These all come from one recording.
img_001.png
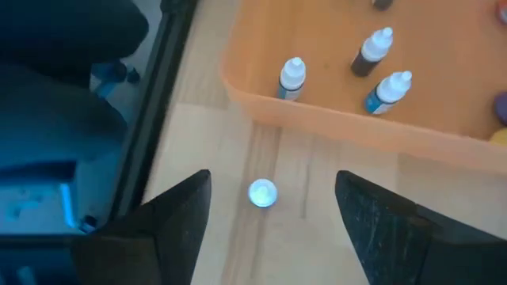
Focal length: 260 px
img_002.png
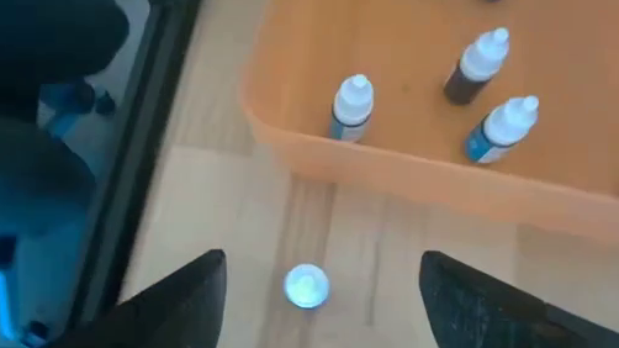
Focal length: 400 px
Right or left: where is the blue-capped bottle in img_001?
Right.
